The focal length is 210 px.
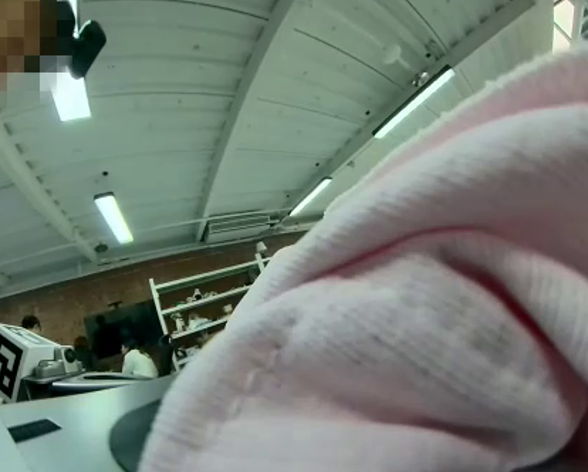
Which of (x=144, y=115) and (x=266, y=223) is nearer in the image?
(x=144, y=115)

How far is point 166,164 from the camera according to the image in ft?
8.469

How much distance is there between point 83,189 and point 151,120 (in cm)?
141.6

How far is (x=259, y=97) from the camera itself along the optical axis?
226.3 cm

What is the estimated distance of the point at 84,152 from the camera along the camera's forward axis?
67.64 inches

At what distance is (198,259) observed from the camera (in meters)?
4.825

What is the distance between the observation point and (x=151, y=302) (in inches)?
141.38

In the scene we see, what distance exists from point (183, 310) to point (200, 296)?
464 mm

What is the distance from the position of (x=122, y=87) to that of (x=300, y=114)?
2051mm

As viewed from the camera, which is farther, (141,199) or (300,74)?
(141,199)

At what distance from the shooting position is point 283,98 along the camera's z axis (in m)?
2.403

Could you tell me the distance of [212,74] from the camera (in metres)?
1.776

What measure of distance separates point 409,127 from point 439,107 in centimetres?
66.2

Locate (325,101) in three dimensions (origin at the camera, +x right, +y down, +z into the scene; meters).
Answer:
(0.434, -1.762, 2.678)

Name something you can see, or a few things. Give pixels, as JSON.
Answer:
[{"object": "cloth", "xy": [426, 363]}]

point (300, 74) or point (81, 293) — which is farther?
point (81, 293)

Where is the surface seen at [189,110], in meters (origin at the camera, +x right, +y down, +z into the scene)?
(-1.067, -1.368, 2.031)

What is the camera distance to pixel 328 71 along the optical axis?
7.281 ft
